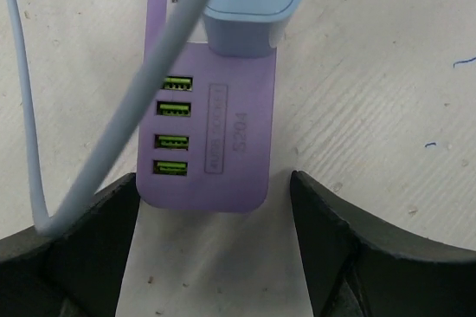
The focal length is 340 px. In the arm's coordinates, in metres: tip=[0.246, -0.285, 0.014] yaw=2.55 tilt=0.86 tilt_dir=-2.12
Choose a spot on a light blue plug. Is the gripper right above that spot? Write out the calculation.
Light blue plug: at (255, 0)
Spot straight below the gripper: (216, 178)
Error right in the image: about 0.015 m
Error up in the image: about 0.052 m
Image right, in the arm's axes = (cos(yaw), sin(yaw)) = (cos(2.55), sin(2.55)) = (-0.830, 0.558)
Image up, in the arm's axes = (-sin(yaw), cos(yaw)) = (-0.558, -0.830)
Move = error right * image right + error up * image up = 0.015 * (-0.830, 0.558) + 0.052 * (-0.558, -0.830) = (-0.041, -0.035) m
Target = tip + move = (0.246, -0.285) + (-0.041, -0.035) = (0.205, -0.320) m
Length of the move = sqrt((-0.041)^2 + (-0.035)^2) = 0.054 m
Lined up (within 0.02 m)? 0.054 >= 0.02, so no
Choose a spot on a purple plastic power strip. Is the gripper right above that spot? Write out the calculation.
Purple plastic power strip: at (228, 126)
Spot straight below the gripper: (216, 178)
Error right in the image: about 0.007 m
Error up in the image: about 0.022 m
Image right, in the arm's axes = (cos(yaw), sin(yaw)) = (cos(2.55), sin(2.55)) = (-0.830, 0.558)
Image up, in the arm's axes = (-sin(yaw), cos(yaw)) = (-0.558, -0.830)
Move = error right * image right + error up * image up = 0.007 * (-0.830, 0.558) + 0.022 * (-0.558, -0.830) = (-0.018, -0.014) m
Target = tip + move = (0.246, -0.285) + (-0.018, -0.014) = (0.228, -0.299) m
Length of the move = sqrt((-0.018)^2 + (-0.014)^2) = 0.023 m
Lined up (within 0.02 m)? 0.023 >= 0.02, so no
